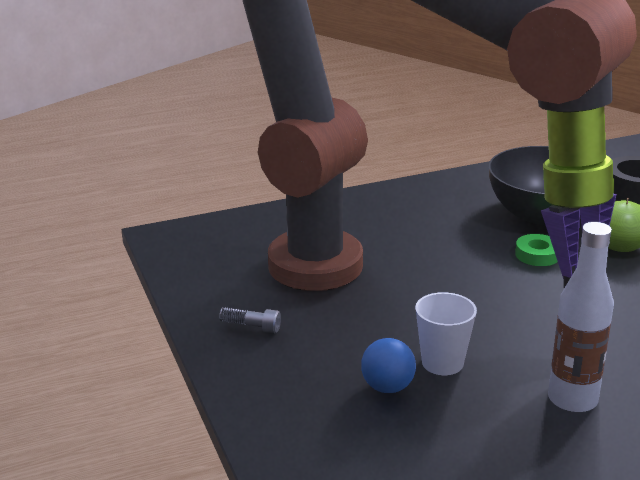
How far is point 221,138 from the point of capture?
418.6 cm

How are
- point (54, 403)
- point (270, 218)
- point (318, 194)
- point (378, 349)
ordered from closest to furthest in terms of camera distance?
point (378, 349)
point (318, 194)
point (270, 218)
point (54, 403)

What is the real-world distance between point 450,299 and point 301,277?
24.8cm

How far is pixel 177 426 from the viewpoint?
2471mm

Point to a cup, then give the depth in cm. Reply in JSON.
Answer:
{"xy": [444, 338], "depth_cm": 116.0}

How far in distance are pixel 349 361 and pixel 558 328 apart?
27.3cm

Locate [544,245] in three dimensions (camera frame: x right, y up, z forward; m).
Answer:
(0.346, -0.008, 1.467)

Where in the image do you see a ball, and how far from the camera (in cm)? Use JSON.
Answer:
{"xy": [388, 365], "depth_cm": 112.8}

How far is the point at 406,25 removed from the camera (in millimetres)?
5102

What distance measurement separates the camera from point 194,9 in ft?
16.67

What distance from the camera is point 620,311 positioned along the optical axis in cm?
132.1

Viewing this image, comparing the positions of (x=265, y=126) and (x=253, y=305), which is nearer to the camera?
(x=253, y=305)

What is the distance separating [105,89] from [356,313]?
3.73 m

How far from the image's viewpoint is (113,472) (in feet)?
7.62

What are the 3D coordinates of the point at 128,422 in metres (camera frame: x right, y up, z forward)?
(-0.501, -0.477, 2.488)

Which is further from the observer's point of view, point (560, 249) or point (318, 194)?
point (318, 194)

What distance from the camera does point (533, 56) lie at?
1056 millimetres

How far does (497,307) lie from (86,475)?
1362 millimetres

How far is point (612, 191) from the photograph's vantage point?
1125mm
